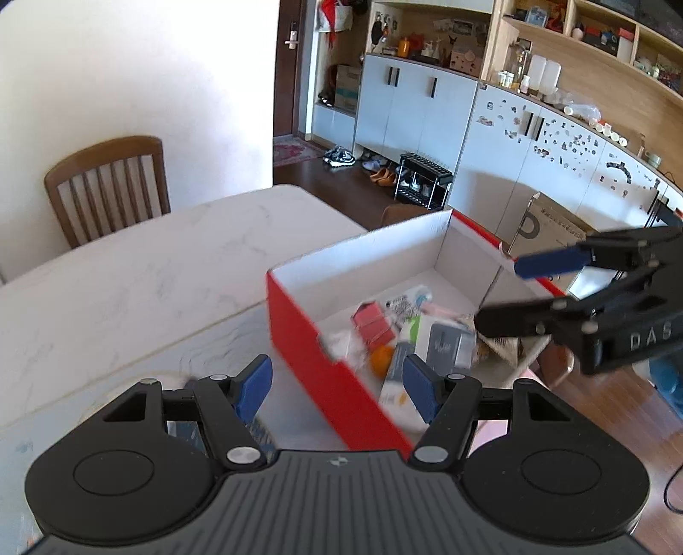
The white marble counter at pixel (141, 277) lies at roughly 0.4 m from the camera.
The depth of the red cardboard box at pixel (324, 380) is 0.3 m.
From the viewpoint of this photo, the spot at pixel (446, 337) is 0.3 m away.
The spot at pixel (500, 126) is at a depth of 1.5 m.
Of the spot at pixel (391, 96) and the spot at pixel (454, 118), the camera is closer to the spot at pixel (454, 118).
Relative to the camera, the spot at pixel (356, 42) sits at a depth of 2.2 m.
